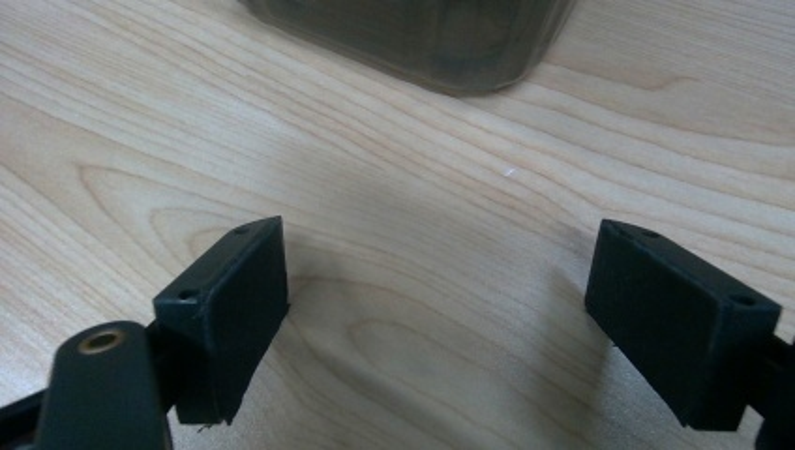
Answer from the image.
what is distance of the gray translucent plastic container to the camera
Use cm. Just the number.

13.1

